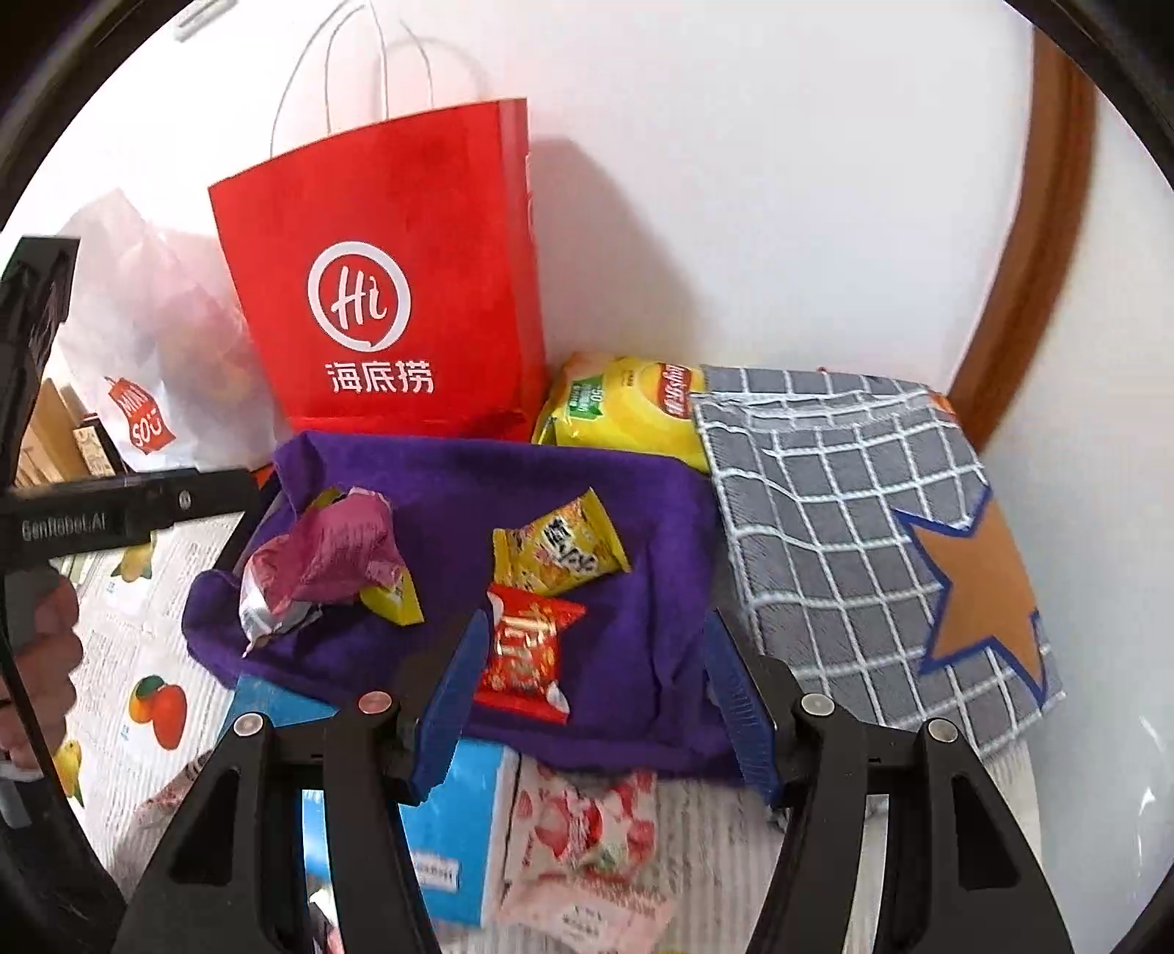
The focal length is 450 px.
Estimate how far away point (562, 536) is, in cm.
25.0
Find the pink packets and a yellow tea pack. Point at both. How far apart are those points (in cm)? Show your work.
Pink packets: at (323, 566), depth ≈ 21.1 cm
Yellow tea pack: at (560, 548), depth ≈ 25.1 cm
Offset in the image plane ≈ 12.7 cm
Depth offset = 25.1 - 21.1 = 4.0 cm
Distance = √(offset in the image plane² + depth offset²) = √(12.7² + 4.0²) = 13.3 cm
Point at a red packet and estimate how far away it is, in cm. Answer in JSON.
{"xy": [525, 646], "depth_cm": 22.7}
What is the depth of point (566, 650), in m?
0.25
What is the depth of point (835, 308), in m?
0.36
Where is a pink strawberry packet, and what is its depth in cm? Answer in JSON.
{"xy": [588, 845], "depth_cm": 16.3}
